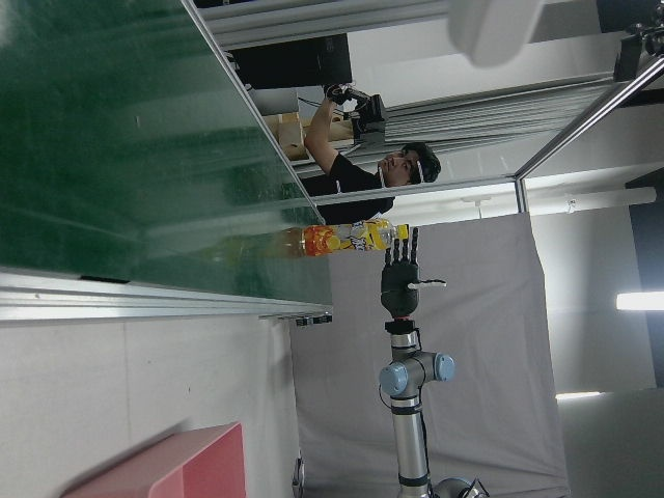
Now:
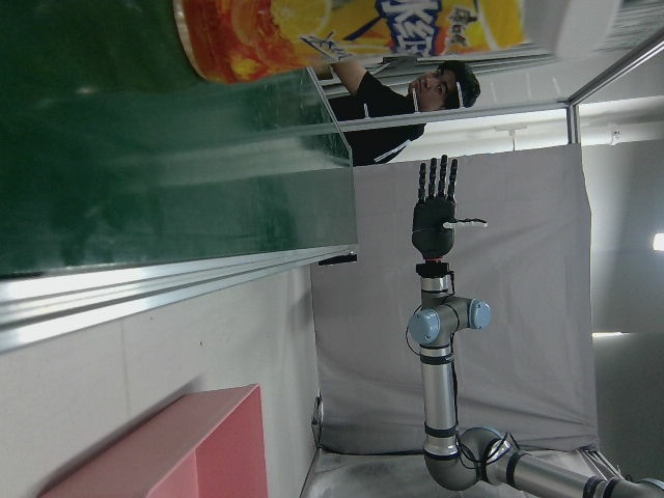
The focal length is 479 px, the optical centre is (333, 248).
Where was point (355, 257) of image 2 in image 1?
[330, 318]
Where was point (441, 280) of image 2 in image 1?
[409, 336]
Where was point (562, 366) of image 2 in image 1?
[529, 419]
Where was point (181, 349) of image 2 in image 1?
[172, 392]
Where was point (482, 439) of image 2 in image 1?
[454, 489]
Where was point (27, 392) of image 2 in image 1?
[57, 410]
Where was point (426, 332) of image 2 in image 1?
[395, 384]
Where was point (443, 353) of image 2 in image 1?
[412, 403]
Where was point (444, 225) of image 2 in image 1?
[409, 286]
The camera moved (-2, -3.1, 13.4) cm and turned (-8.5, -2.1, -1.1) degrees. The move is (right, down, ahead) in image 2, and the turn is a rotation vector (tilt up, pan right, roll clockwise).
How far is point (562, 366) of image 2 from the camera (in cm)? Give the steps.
Match in image 1: (529, 419)
Lens distortion: small
Without the rotation = (529, 419) rotated by (8.5, 2.1, 1.1) degrees = (539, 348)
Parallax in x = 539 - 562 = -23 px
Pixels from centre = 539 - 333 = 206 px
Depth = (focal length * move right - pixels from centre * move ahead) / parallax = (479 * (-2) - 206 * 13.4) / (-23) = (-958 - 2760.4) / (-23) = -3718.4 / (-23) = 161.7 cm
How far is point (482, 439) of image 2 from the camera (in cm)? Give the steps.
Match in image 1: (454, 489)
Lens distortion: small
Without the rotation = (454, 489) rotated by (8.5, 2.1, 1.1) degrees = (461, 410)
Parallax in y = 410 - 439 = -29 px
Pixels from centre = 410 - 248 = 162 px
Depth = (focal length * move down - pixels from centre * move ahead) / parallax = (479 * (-3.1) - 162 * 13.4) / (-29) = (-1484.9 - 2170.8) / (-29) = -3655.7 / (-29) = 126.1 cm
